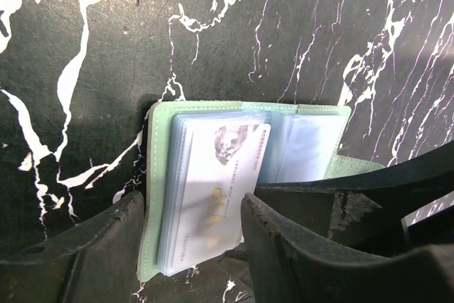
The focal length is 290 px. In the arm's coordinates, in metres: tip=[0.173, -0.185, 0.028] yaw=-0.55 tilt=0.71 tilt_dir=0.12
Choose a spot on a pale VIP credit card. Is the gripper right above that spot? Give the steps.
Pale VIP credit card: pixel (228, 142)
Going straight down, the gripper lands at: (187, 194)
Error right in the image ≈ 0.025 m
Error up in the image ≈ 0.025 m
Image right, in the arm's axes = (cos(yaw), sin(yaw)) = (cos(-0.55), sin(-0.55)) = (0.853, -0.523)
Image up, in the arm's axes = (-sin(yaw), cos(yaw)) = (0.523, 0.853)
Move = error right × image right + error up × image up = 0.025 × (0.853, -0.523) + 0.025 × (0.523, 0.853) = (0.034, 0.008) m
Target = tip + move = (0.173, -0.185) + (0.034, 0.008) = (0.207, -0.177) m
Distance to move = √(0.034² + 0.008²) = 0.035 m
Lined up (within 0.02 m)? 0.035 ≥ 0.02, so no
